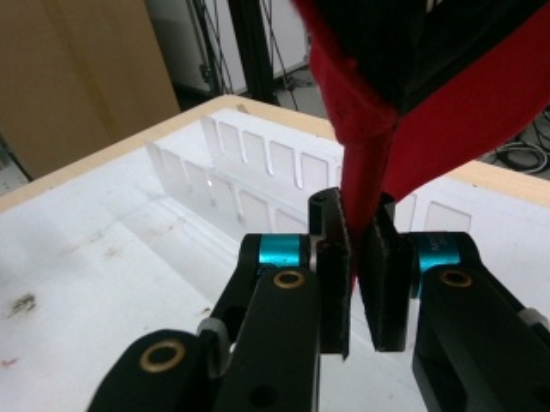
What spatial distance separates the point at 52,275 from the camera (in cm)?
34.1

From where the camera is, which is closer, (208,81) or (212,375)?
(212,375)

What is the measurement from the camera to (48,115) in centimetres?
165.7

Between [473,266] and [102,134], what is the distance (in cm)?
195.3

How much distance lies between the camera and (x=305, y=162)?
1.020 feet

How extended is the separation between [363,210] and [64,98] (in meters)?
1.866

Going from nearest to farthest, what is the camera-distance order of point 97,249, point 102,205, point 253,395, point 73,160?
point 253,395, point 97,249, point 102,205, point 73,160

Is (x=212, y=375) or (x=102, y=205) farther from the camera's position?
(x=102, y=205)

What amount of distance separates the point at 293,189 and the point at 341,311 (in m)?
0.264

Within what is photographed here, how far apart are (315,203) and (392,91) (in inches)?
2.10

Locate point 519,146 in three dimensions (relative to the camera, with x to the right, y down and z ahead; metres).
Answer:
(0.987, -0.240, 1.416)

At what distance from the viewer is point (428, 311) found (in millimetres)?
66

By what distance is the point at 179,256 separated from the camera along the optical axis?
33.1 centimetres

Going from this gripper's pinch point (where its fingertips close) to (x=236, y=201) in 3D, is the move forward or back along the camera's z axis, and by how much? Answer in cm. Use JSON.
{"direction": "forward", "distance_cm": 18.0}

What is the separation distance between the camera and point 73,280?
331 mm

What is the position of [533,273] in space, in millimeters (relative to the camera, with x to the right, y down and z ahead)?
(183, 48, 248)

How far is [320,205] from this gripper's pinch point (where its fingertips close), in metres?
0.009

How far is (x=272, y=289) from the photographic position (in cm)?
6.9

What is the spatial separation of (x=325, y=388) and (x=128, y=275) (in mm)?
193

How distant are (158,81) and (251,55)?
74.3 cm

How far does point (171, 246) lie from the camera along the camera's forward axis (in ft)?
1.130

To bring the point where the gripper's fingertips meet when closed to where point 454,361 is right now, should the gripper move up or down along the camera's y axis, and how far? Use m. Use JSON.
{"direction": "down", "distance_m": 0.018}

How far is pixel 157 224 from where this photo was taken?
37.5 cm

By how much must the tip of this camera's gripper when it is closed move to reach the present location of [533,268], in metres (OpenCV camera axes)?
(0.167, 0.039, 0.140)

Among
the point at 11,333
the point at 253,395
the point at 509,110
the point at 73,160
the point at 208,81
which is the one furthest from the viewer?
the point at 208,81

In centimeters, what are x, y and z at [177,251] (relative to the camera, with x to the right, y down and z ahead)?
(-8.4, 4.0, 33.7)

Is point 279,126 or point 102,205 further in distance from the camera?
point 279,126
